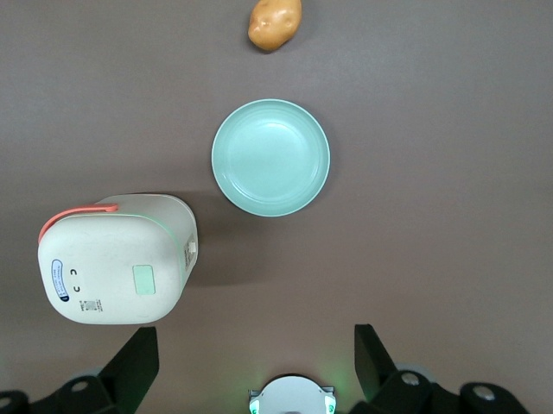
[INFO] the button located at [143, 272] distance from viewpoint (inches): 17
[INFO] the button located at [143, 272] side relative to gripper (left/right): left
